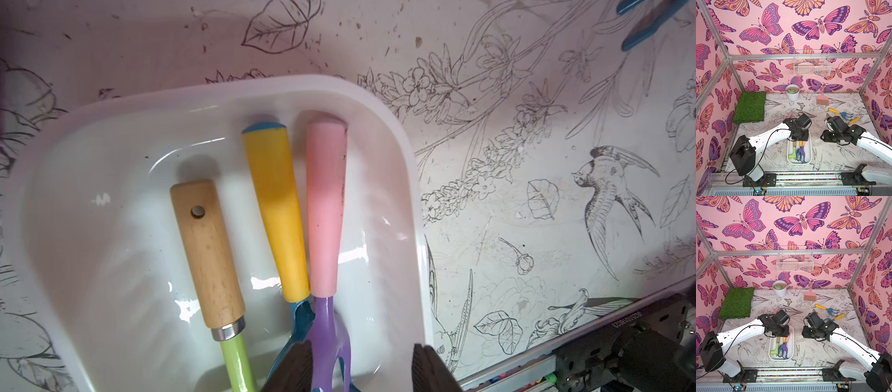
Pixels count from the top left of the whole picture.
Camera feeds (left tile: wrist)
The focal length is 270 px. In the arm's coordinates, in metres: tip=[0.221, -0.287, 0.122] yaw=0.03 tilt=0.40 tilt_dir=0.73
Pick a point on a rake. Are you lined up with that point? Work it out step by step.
Rake: pixel (324, 218)
Spot straight below the gripper: (326, 267)
Offset right in the image ≈ -0.001 m
Offset up in the image ≈ 0.028 m
Image right, in the arm's axes = (cos(yaw), sin(yaw)) = (cos(0.03), sin(0.03)) = (1.000, 0.030)
Image up, in the arm's axes = (-sin(yaw), cos(yaw)) = (-0.030, 1.000)
Move = offset right * image right + offset up * image up = -0.001 * (1.000, 0.030) + 0.028 * (-0.030, 1.000) = (-0.002, 0.028) m
Target = tip + move = (0.221, -0.287) + (-0.002, 0.028) = (0.219, -0.259) m
Distance to move = sqrt((-0.002)^2 + 0.028^2) = 0.028 m
Lined up (within 0.02 m)? 0.028 >= 0.02, so no
